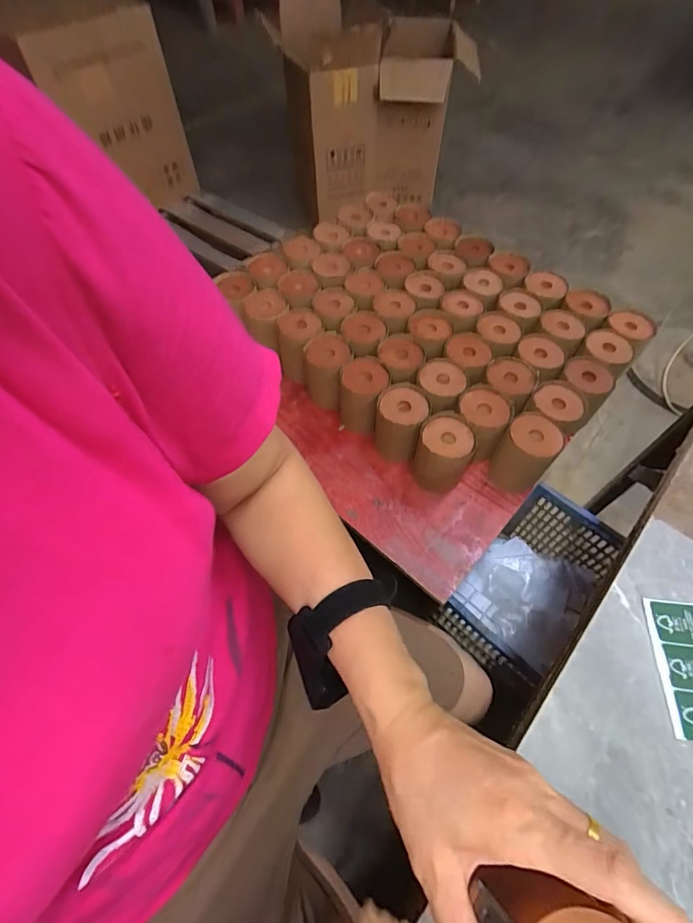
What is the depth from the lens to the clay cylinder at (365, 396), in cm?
74.7
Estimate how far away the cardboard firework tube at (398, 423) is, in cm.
71.2
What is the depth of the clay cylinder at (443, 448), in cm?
69.0
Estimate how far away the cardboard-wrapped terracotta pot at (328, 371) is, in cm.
77.3
